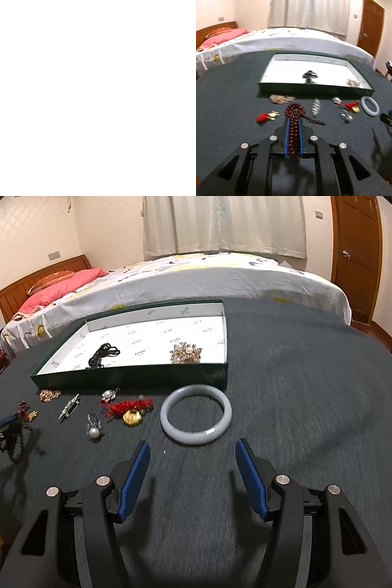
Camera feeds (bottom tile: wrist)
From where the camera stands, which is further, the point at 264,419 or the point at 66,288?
the point at 66,288

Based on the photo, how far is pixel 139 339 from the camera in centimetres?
30.5

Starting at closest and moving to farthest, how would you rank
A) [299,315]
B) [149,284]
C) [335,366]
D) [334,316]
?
[335,366] < [299,315] < [334,316] < [149,284]

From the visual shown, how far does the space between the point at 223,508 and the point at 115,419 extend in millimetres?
140

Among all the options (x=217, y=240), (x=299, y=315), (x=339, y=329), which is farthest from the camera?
(x=217, y=240)

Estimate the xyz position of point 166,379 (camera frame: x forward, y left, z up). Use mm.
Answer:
(200, 32, 13)

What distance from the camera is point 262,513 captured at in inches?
2.39

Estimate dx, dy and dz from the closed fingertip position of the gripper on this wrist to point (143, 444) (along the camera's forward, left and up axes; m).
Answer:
(-0.020, 0.032, 0.008)

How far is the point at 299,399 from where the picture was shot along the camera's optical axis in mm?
178

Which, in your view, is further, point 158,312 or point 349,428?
point 158,312

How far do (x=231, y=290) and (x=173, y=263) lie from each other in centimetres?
57.7

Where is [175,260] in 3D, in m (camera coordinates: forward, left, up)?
(1.083, 0.142, 0.955)

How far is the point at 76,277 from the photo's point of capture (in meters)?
1.09

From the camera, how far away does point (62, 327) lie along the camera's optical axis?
2.174 ft

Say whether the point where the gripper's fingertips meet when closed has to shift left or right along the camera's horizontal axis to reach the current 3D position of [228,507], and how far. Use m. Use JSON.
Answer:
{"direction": "right", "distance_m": 0.026}

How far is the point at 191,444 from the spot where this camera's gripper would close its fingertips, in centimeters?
3.0

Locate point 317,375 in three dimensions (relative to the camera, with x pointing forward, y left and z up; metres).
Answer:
(0.200, -0.156, 0.023)

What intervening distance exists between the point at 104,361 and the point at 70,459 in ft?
0.56

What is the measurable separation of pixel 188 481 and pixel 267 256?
2010 millimetres

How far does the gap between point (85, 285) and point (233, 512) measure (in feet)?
5.53

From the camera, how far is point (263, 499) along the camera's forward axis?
6.6 cm

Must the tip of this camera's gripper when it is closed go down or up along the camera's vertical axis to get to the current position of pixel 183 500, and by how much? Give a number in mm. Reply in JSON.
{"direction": "down", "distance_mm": 41}

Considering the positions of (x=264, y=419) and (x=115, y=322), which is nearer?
(x=264, y=419)

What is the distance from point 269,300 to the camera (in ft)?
1.55

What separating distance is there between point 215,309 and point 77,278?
150.2 centimetres

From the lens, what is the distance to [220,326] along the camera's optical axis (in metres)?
0.31

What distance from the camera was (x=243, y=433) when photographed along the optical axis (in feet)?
0.52
